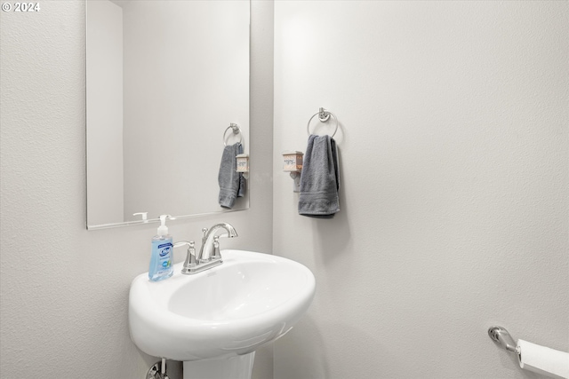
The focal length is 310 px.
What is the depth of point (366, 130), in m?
1.118
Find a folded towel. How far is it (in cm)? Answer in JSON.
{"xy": [319, 177], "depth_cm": 110.7}
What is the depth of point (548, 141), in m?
0.883
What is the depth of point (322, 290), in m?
1.221
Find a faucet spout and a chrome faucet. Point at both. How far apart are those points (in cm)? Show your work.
Faucet spout: pixel (210, 240), depth ~ 96.3 cm
Chrome faucet: pixel (207, 250), depth ~ 95.5 cm
Offset in the image plane ~ 3.0 cm
Depth offset = 96.3 - 95.5 = 0.8 cm
Total distance = sqrt(offset in the image plane**2 + depth offset**2) = sqrt(3.0**2 + 0.8**2) = 3.1 cm
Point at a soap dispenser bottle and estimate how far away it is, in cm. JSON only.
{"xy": [161, 253], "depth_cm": 82.3}
